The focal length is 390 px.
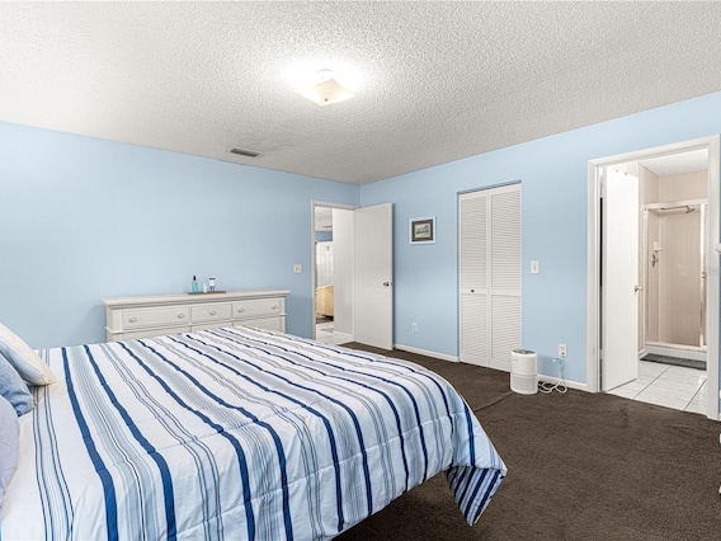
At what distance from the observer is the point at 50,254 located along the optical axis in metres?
3.31

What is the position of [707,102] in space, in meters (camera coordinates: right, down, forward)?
(2.56, -1.24, 2.98)

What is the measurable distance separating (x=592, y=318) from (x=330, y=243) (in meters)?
7.31

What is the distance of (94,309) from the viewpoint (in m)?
3.53

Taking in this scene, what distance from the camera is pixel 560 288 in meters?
3.81

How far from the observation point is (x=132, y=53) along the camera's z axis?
7.13 feet

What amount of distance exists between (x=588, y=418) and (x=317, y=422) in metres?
2.66

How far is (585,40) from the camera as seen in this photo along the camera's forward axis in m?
2.21

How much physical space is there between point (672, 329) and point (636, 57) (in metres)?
4.57

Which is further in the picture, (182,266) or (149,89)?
(182,266)

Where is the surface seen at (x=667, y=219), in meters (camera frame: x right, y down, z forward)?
(4.27, -0.72, 5.62)

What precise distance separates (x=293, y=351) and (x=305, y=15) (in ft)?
5.63

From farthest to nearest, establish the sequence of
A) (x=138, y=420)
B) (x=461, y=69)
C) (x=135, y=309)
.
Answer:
(x=135, y=309) → (x=461, y=69) → (x=138, y=420)

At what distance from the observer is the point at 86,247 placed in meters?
3.50

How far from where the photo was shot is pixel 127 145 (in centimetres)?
371

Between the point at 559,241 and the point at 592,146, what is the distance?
88cm

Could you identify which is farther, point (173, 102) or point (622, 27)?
point (173, 102)

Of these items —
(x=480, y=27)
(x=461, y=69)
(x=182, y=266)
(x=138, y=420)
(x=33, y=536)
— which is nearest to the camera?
(x=33, y=536)

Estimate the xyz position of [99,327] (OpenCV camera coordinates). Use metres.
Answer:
(-2.47, 0.53, 3.56)

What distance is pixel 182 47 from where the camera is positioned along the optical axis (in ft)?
7.01

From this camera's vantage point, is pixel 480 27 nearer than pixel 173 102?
Yes

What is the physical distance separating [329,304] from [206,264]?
4.59 metres

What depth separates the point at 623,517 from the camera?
6.13ft
